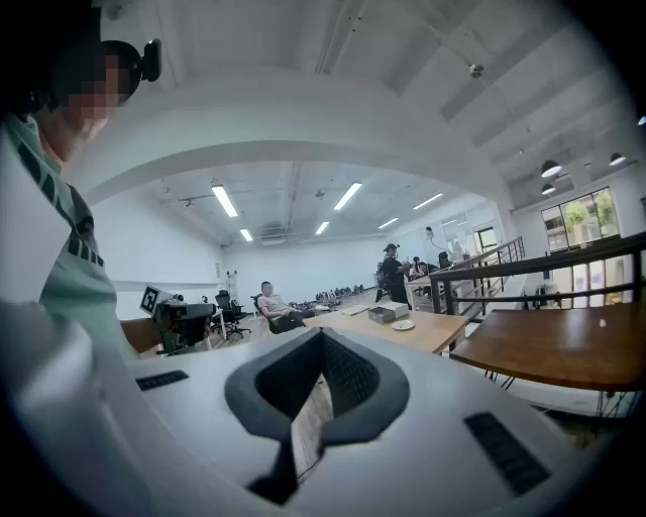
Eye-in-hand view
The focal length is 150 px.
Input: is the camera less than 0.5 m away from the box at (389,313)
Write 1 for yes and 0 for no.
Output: 0
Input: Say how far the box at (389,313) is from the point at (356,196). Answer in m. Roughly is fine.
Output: Approximately 4.7 m.
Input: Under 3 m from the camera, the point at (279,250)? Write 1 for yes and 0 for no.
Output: 0
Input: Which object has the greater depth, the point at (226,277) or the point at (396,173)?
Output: The point at (226,277), it's more distant.
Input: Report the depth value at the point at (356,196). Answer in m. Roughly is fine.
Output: It's about 5.0 m away.
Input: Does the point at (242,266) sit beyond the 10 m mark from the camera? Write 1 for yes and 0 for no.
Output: 0
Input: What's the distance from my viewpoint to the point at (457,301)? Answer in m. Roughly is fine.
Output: About 1.0 m from the camera.
